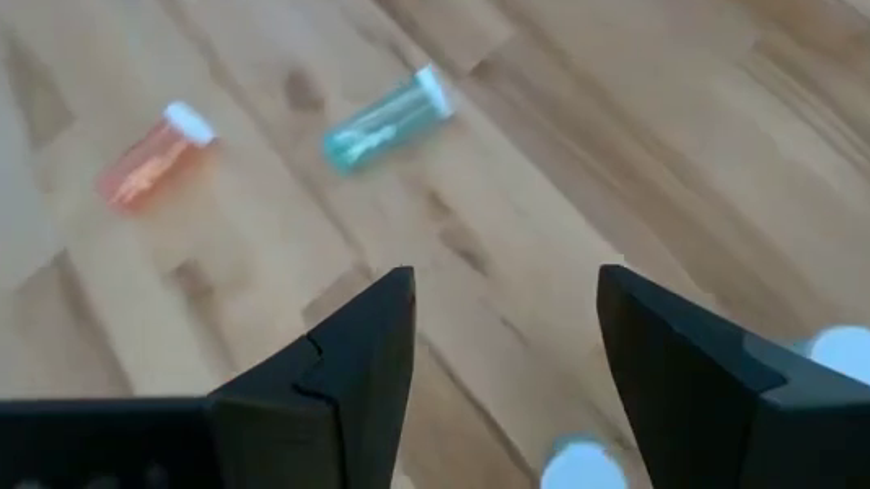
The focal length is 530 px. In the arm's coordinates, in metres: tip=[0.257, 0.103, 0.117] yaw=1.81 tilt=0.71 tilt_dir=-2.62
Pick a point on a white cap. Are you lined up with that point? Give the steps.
White cap: at (851, 349)
Going straight down, the gripper lands at: (557, 331)
Gap right in the image ≈ 0.090 m
Gap up in the image ≈ -0.011 m
Image right, in the arm's axes = (cos(yaw), sin(yaw)) = (cos(1.81), sin(1.81)) = (-0.237, 0.972)
Image up, in the arm's axes = (-sin(yaw), cos(yaw)) = (-0.972, -0.237)
Move = gap right × image right + gap up × image up = 0.090 × (-0.237, 0.972) + (-0.011) × (-0.972, -0.237) = (-0.011, 0.090) m
Goal = tip + move = (0.257, 0.103) + (-0.011, 0.090) = (0.246, 0.193) m
Distance to move = √((-0.011)² + 0.090²) = 0.091 m
Lined up (within 0.02 m)? 0.091 ≥ 0.02, so no
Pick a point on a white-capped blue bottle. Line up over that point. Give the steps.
White-capped blue bottle: at (409, 113)
Going straight down, the gripper lands at: (557, 331)
Gap right in the image ≈ -0.068 m
Gap up in the image ≈ 0.108 m
Image right, in the arm's axes = (cos(yaw), sin(yaw)) = (cos(1.81), sin(1.81)) = (-0.237, 0.972)
Image up, in the arm's axes = (-sin(yaw), cos(yaw)) = (-0.972, -0.237)
Move = gap right × image right + gap up × image up = -0.068 × (-0.237, 0.972) + 0.108 × (-0.972, -0.237) = (-0.089, -0.092) m
Goal = tip + move = (0.257, 0.103) + (-0.089, -0.092) = (0.168, 0.011) m
Distance to move = √((-0.089)² + (-0.092)²) = 0.128 m
Already lined up (within 0.02 m)? 0.128 ≥ 0.02, so no
